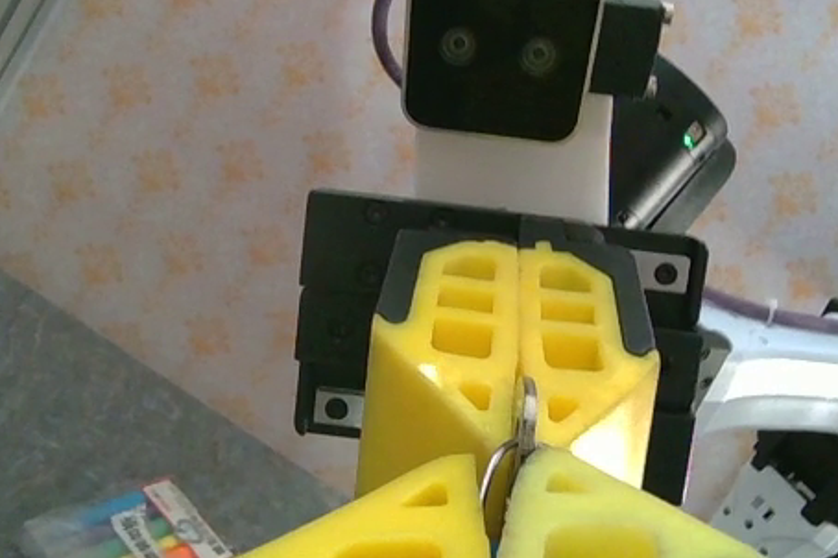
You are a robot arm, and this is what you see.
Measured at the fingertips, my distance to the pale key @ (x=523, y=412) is 11 millimeters.
